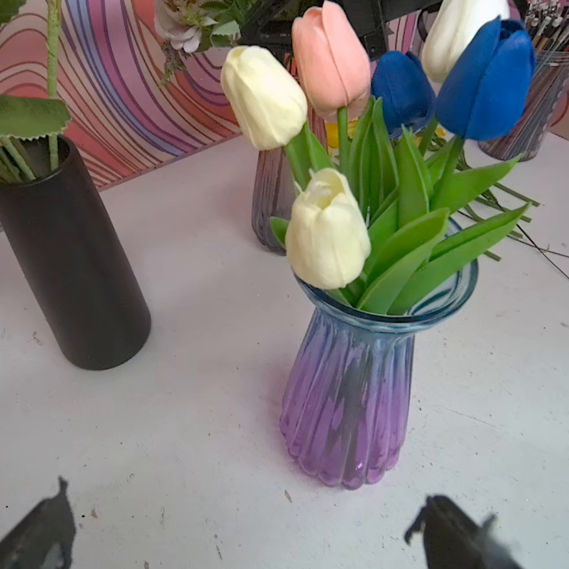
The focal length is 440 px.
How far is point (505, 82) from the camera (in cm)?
16.6
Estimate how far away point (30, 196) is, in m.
0.32
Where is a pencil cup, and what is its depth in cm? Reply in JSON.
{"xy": [535, 123], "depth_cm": 60.9}
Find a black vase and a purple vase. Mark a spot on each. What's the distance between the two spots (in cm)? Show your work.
Black vase: pixel (54, 217), depth: about 33.0 cm
Purple vase: pixel (349, 385), depth: about 28.0 cm
Gap in the image plane: about 23.7 cm
Depth gap = 33.0 - 28.0 = 5.0 cm
Distance = sqrt(gap in the image plane^2 + depth gap^2) = sqrt(23.7^2 + 5.0^2) = 24.2 cm
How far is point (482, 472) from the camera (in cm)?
36.8
